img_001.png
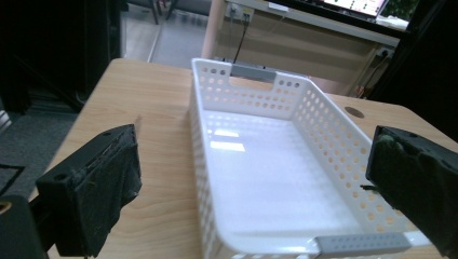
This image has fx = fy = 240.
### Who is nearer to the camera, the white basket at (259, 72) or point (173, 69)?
The white basket at (259, 72), it seems.

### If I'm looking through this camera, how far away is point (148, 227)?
I'd say 21.7 cm.

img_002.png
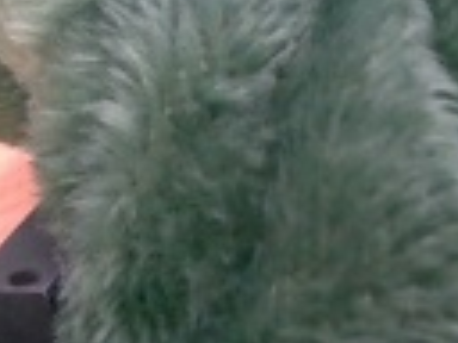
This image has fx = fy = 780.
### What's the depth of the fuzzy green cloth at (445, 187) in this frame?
5.6 cm, roughly.

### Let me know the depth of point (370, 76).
Looks like 6.0 cm.

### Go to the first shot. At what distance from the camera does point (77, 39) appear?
I'd say 109.3 cm.

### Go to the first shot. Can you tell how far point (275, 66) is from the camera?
About 174.8 cm.

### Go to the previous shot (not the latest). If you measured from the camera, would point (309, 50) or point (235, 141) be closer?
Point (235, 141) is the nearer one.

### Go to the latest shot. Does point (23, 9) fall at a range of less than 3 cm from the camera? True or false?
false

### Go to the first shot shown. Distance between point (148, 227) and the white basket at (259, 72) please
Around 27.9 cm.

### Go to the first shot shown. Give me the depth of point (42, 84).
I'd say 114.7 cm.

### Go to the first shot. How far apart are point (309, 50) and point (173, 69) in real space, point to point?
They're about 143.9 cm apart.

